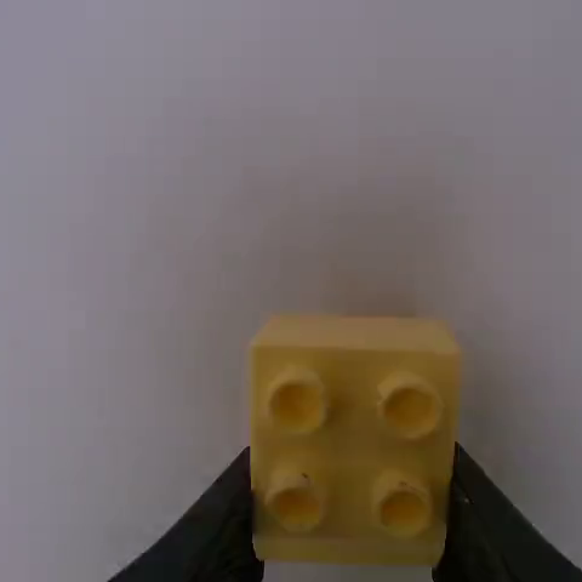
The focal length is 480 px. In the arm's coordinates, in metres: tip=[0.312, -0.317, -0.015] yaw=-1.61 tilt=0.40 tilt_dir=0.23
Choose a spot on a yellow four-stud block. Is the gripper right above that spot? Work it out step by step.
Yellow four-stud block: at (353, 450)
Spot straight below the gripper: (351, 467)
Error right in the image: about 0.003 m
Error up in the image: about 0.012 m
Image right, in the arm's axes = (cos(yaw), sin(yaw)) = (cos(-1.61), sin(-1.61)) = (-0.039, -0.999)
Image up, in the arm's axes = (-sin(yaw), cos(yaw)) = (0.999, -0.039)
Move = error right * image right + error up * image up = 0.003 * (-0.039, -0.999) + 0.012 * (0.999, -0.039) = (0.012, -0.003) m
Target = tip + move = (0.312, -0.317) + (0.012, -0.003) = (0.324, -0.320) m
Length of the move = sqrt(0.012^2 + (-0.003)^2) = 0.012 m
Lined up (within 0.02 m)? 0.012 < 0.02, so yes
